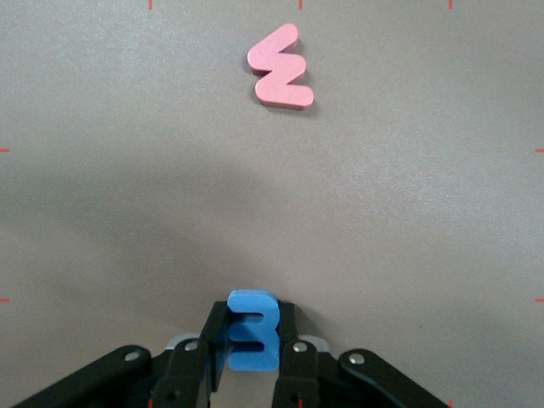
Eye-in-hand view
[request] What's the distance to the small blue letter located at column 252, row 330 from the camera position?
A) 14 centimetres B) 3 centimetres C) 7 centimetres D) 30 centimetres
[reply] A
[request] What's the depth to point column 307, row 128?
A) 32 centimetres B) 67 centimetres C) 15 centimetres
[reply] C
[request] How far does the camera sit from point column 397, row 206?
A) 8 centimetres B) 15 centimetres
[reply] B
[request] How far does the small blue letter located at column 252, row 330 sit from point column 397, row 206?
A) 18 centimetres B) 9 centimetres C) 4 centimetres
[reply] B
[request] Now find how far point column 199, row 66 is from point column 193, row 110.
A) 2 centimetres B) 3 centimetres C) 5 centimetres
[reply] A
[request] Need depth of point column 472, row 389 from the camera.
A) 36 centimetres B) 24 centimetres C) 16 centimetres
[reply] C
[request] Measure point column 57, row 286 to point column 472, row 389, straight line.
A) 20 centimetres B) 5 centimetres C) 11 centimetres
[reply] A
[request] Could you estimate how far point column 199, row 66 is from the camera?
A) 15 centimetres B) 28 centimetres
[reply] A
